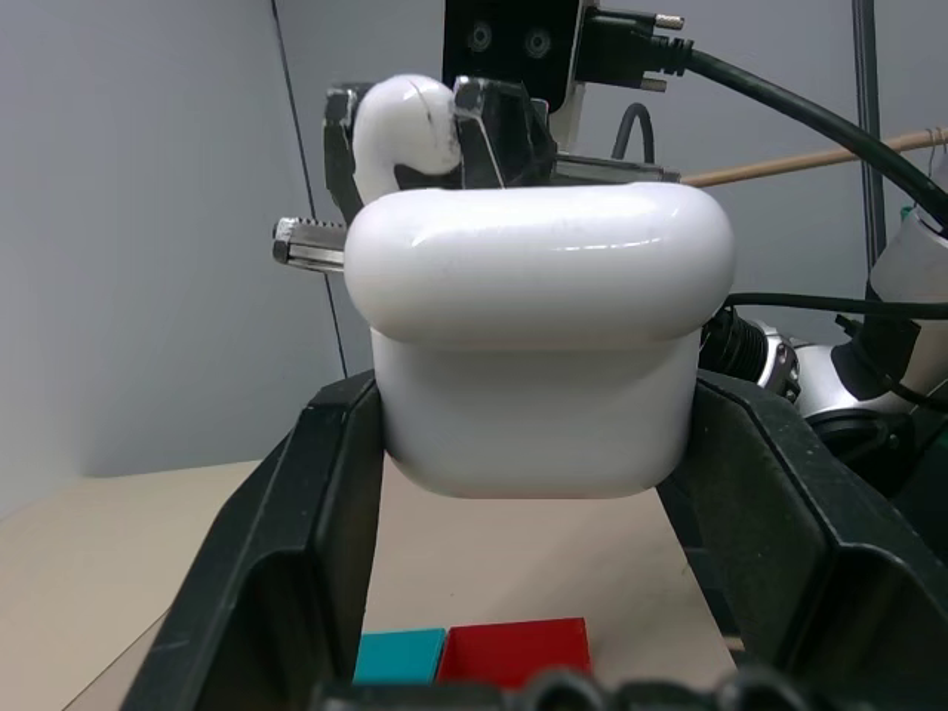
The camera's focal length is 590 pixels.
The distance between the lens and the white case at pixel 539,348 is 8 cm.
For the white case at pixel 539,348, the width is 5 cm.
